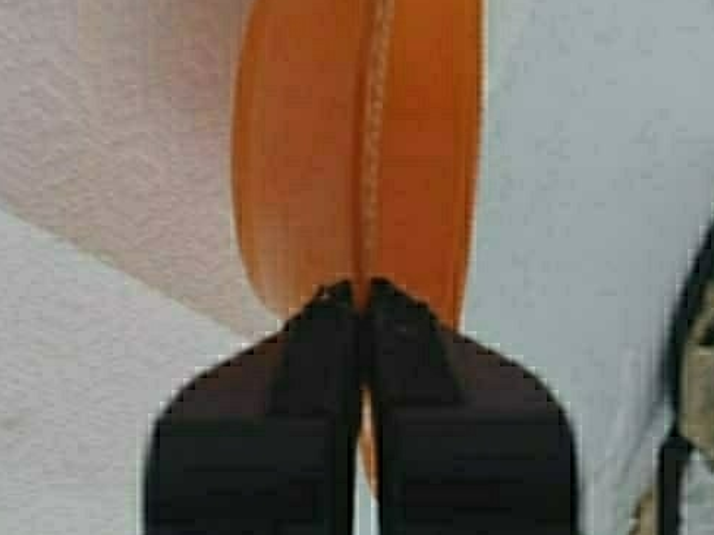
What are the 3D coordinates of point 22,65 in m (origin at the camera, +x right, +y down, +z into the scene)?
(-0.070, -0.043, 0.200)

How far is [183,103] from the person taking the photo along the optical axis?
0.782 ft

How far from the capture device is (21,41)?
197 mm

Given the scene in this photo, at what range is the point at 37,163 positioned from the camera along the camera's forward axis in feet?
0.693

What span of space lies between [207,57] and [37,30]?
0.162 ft

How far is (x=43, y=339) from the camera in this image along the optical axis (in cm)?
23.1

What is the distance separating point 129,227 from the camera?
9.43 inches

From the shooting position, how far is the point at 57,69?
20.6 centimetres

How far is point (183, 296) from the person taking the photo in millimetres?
264

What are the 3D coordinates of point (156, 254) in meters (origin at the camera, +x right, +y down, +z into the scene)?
(-0.053, -0.003, 0.250)

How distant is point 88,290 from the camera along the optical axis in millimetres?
237

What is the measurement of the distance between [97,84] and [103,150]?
0.016 meters

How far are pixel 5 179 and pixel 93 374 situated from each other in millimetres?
64

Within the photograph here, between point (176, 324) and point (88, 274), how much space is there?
0.124ft

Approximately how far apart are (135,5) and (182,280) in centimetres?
7.8

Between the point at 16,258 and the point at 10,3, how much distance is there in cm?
5.7

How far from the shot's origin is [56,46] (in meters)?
0.204

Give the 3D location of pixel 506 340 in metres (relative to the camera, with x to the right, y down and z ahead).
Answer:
(0.073, 0.036, 0.460)
